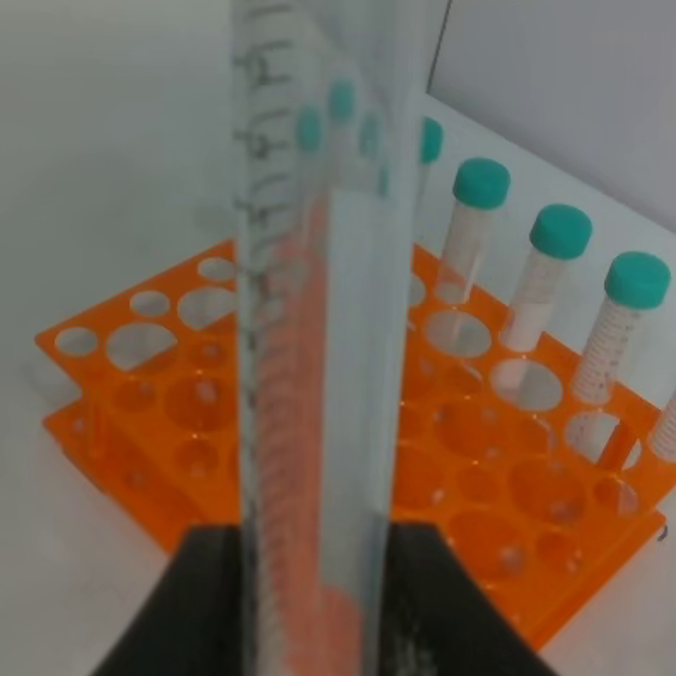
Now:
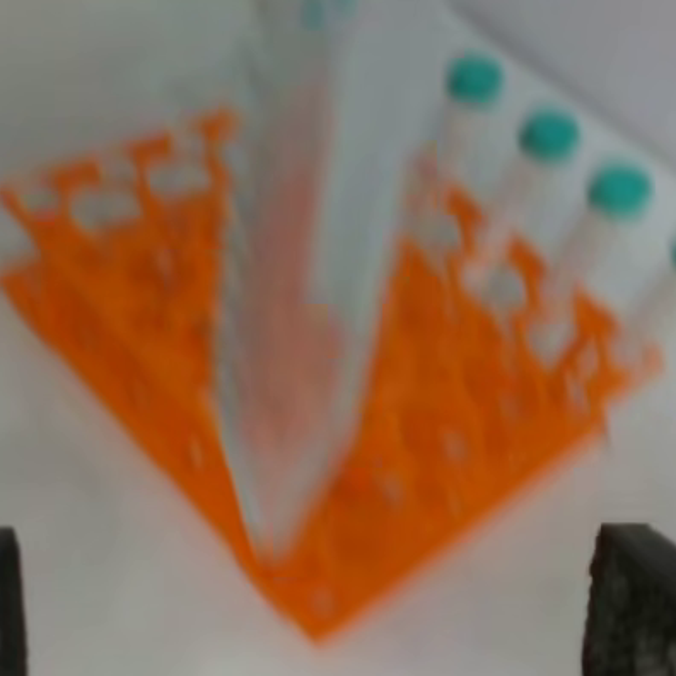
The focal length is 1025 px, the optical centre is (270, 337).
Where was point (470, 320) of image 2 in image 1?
[510, 423]
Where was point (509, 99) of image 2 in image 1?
[520, 196]
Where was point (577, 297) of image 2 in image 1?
[614, 395]
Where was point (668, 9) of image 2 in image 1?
[667, 98]
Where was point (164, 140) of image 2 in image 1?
[192, 270]
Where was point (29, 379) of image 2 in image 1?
[76, 518]
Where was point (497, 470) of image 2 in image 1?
[556, 577]
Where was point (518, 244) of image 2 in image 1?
[549, 343]
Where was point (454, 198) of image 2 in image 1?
[481, 302]
